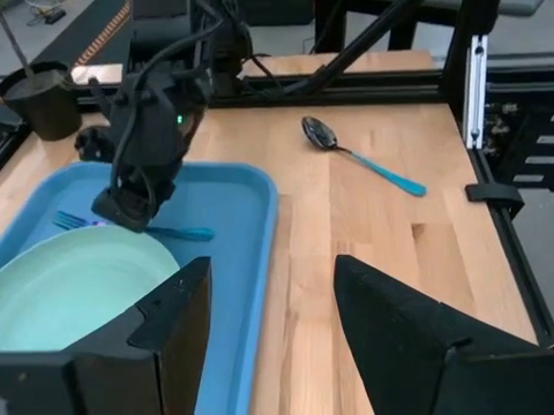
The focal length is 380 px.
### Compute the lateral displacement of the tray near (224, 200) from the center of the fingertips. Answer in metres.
0.030 m left

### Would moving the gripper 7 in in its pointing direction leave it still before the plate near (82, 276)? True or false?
true

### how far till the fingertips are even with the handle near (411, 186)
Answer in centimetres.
36.3 cm

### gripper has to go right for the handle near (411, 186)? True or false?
true

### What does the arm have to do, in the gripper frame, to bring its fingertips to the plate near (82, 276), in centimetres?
19.7 cm left, 16.9 cm down, 29.4 cm forward

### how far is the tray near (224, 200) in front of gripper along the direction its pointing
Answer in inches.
15.1 in

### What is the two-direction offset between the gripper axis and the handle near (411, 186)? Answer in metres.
0.209 m right, 0.077 m down

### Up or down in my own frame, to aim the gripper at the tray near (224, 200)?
down

